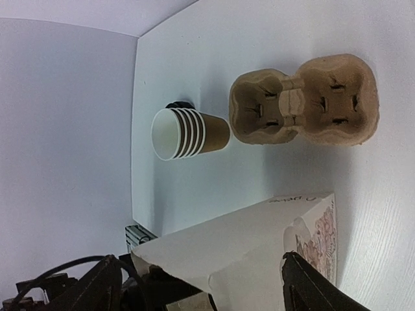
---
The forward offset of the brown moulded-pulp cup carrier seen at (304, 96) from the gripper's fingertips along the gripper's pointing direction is 8 inches.
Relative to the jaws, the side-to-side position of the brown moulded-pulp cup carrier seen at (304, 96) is 5 inches right.
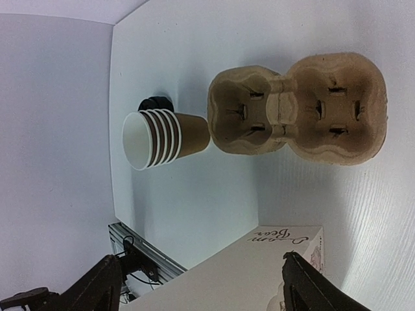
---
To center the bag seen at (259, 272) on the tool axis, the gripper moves 2 inches right and 3 inches down.
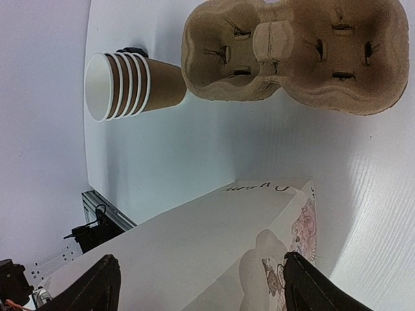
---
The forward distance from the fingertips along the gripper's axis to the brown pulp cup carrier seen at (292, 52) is 4 inches.
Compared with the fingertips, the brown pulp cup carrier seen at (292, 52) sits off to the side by 3 inches right.
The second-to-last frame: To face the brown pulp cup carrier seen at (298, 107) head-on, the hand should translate 4 inches right and 2 inches up.
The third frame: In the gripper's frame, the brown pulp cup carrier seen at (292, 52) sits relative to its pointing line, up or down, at 4 inches up.
